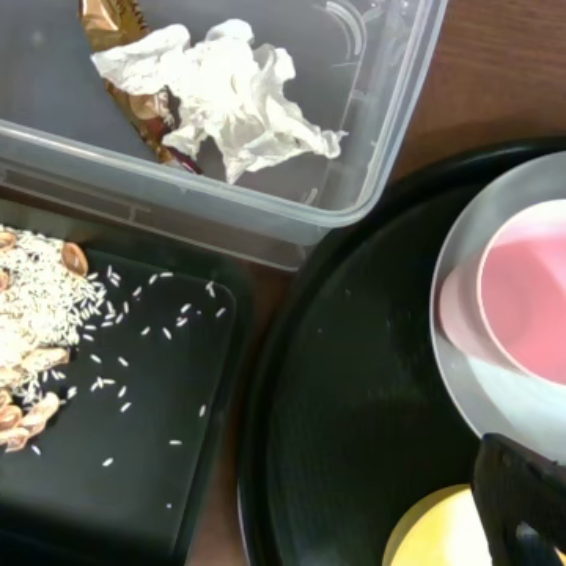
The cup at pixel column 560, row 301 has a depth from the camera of 256 mm.
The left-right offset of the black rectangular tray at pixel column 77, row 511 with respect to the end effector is 84 mm left.
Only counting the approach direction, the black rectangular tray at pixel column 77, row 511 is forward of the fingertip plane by 125 mm.
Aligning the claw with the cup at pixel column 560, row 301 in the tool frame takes 167 mm right and 48 mm down.
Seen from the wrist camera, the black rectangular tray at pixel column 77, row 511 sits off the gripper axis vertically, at 164 mm down.
